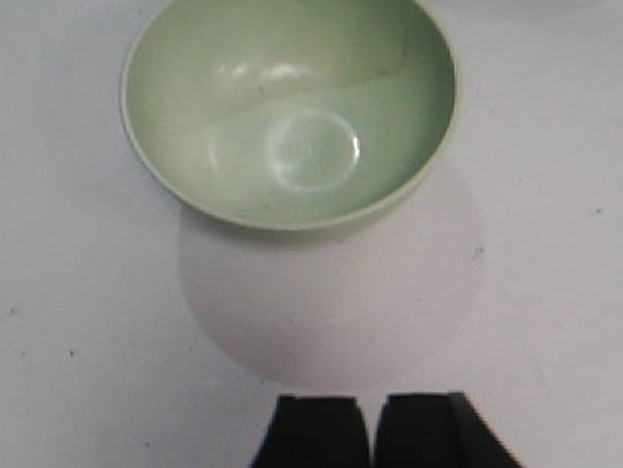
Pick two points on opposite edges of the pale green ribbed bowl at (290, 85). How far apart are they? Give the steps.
Physical size ≈ 13.8 cm
Edges: (123, 94), (454, 94)
Size in pixels = 454 − 123 = 331 px
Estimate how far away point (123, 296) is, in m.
0.32
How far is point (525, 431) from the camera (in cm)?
29.8
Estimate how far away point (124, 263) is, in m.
0.33
